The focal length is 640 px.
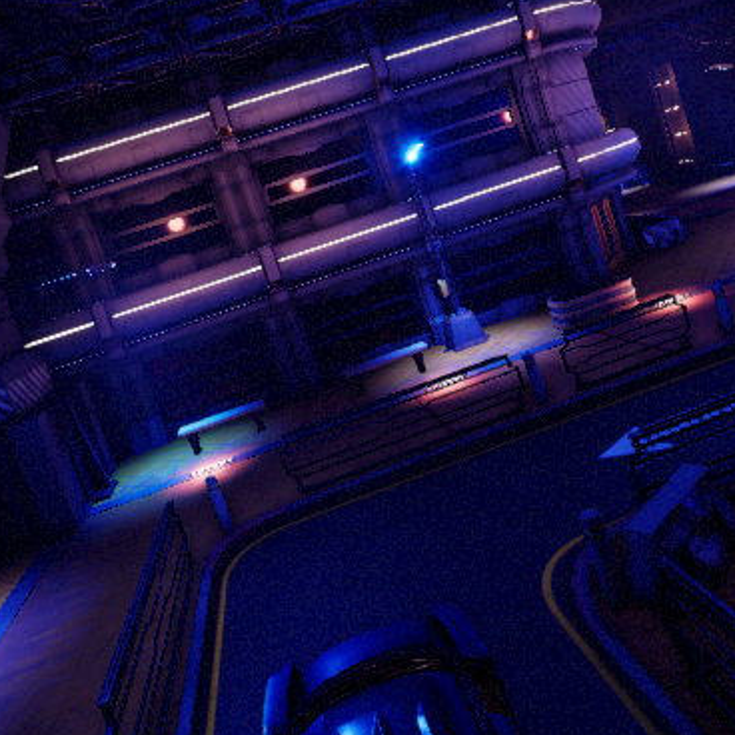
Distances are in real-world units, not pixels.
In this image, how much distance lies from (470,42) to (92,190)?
39.5 feet

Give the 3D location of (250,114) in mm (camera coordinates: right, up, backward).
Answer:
(-3416, 7408, -17529)

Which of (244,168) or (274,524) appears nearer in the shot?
(274,524)

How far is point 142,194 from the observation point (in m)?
18.5

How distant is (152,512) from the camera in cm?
1474

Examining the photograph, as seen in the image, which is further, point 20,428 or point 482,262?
point 482,262

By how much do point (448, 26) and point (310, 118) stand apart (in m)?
5.04

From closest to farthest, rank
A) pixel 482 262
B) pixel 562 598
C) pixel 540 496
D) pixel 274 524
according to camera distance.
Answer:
pixel 562 598 → pixel 540 496 → pixel 274 524 → pixel 482 262

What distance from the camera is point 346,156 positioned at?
1946 cm

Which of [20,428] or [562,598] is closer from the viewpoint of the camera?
[562,598]

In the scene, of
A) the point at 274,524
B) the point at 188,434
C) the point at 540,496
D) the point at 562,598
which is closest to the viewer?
the point at 562,598

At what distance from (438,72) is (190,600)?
1577cm

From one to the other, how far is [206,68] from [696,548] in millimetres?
17092

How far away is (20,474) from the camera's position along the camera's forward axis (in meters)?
14.8

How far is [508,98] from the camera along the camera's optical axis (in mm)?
19925

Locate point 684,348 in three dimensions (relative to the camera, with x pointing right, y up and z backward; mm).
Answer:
(6563, 524, -13892)

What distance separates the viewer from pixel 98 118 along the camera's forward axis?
18.0 meters

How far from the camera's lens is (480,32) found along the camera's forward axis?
59.5ft

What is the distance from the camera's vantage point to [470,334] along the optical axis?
19.3m

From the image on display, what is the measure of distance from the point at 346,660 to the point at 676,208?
30.8 metres

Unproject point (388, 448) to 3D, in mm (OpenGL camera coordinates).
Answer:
(400, -1580, -13992)

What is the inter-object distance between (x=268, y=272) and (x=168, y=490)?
6.56 metres

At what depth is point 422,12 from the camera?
18932mm
